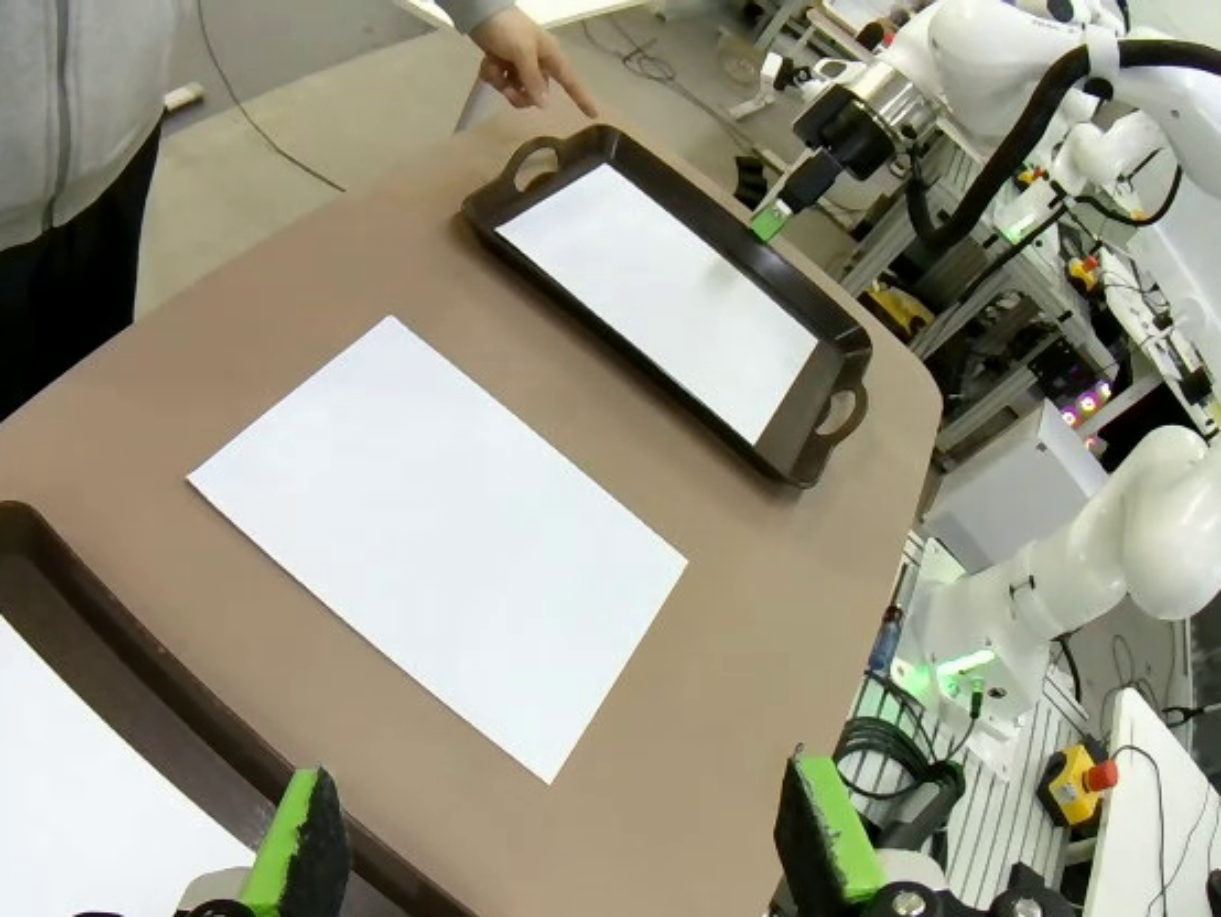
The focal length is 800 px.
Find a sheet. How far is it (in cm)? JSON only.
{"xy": [598, 236], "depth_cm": 72.8}
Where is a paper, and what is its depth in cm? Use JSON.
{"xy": [393, 486], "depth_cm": 52.7}
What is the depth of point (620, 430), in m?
0.633
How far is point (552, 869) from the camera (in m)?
0.452
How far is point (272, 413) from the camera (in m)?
0.514
